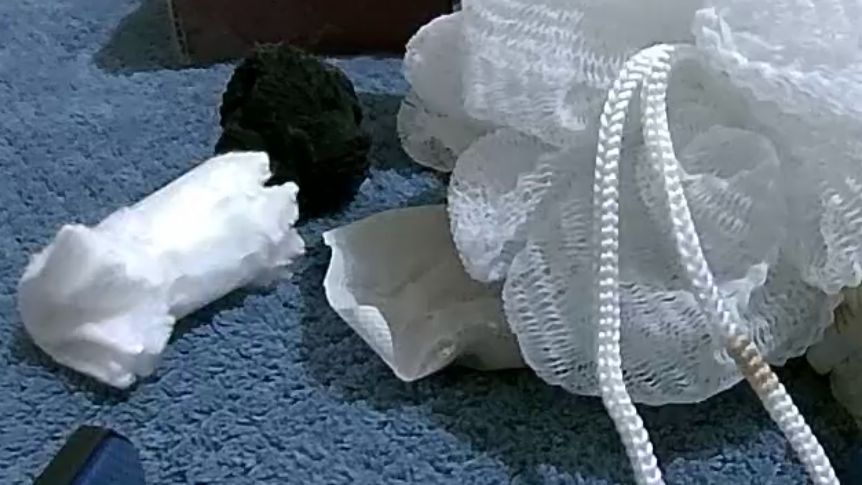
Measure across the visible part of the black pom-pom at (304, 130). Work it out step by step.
Actual span ≈ 3.7 cm
Edge pixels: (232, 75), (366, 177)
Span in the image = sqrt((366 - 232)^2 + (177 - 75)^2) = 168 px
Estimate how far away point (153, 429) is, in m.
0.11
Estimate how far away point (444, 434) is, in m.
0.12
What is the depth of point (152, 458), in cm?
10.9
